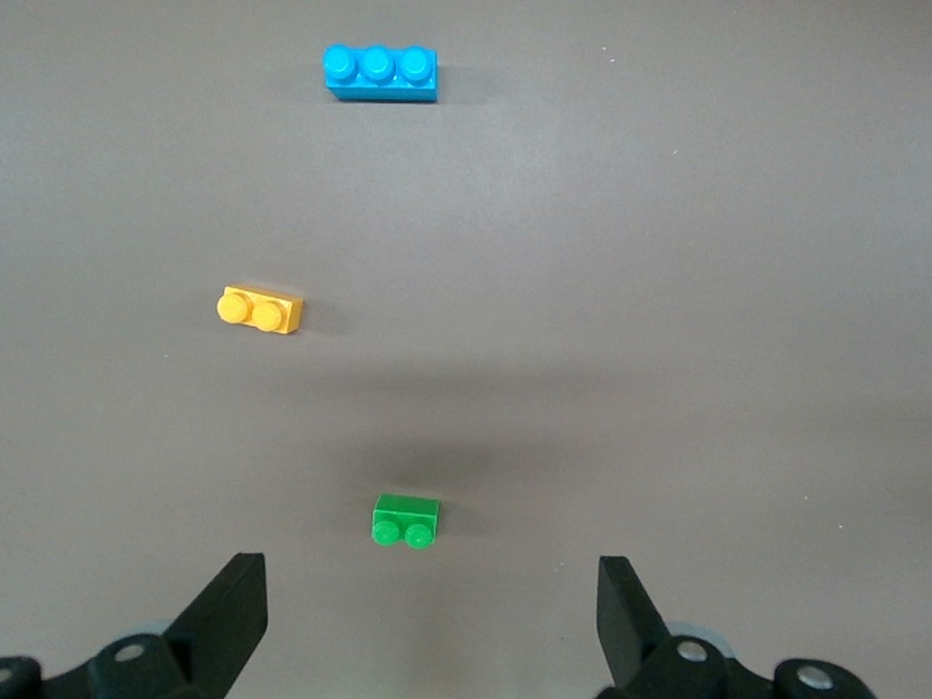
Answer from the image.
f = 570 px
Need the yellow block at <261, 310>'s length.
Options: 6 inches | 3 inches
3 inches
More than 4.5 inches wide: is that true of the green two-stud brick at <405, 520>?
Options: No | Yes
No
Need to know the nearer one: the blue three-stud brick at <380, 73> or the green two-stud brick at <405, 520>.
Options: the green two-stud brick | the blue three-stud brick
the blue three-stud brick
